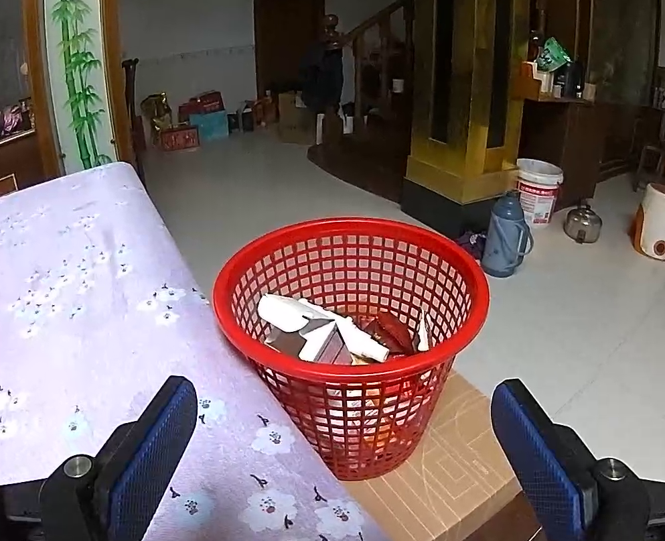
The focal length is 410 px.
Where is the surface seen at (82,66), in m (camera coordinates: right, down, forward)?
(-0.828, -0.667, 1.047)

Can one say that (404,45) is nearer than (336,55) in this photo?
No

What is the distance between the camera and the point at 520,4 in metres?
1.581

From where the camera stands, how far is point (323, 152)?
10.695ft

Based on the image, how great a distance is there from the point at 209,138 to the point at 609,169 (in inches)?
156.55

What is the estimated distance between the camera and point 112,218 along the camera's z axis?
20.05 inches

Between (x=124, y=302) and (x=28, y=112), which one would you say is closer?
(x=124, y=302)

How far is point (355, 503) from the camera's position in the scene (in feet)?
0.605

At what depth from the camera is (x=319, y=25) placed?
4.501 metres

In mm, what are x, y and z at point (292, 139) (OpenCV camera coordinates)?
(-386, -1238, 3767)

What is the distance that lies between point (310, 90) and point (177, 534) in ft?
11.272

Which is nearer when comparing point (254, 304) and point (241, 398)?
point (241, 398)

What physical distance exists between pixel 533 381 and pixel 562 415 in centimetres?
16.8

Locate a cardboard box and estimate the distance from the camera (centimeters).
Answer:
[446, 483], 34.1 centimeters

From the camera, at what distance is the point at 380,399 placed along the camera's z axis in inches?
10.21

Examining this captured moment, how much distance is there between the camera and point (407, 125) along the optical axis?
9.242 feet

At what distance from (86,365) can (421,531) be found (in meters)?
0.308

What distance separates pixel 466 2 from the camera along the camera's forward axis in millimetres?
1507
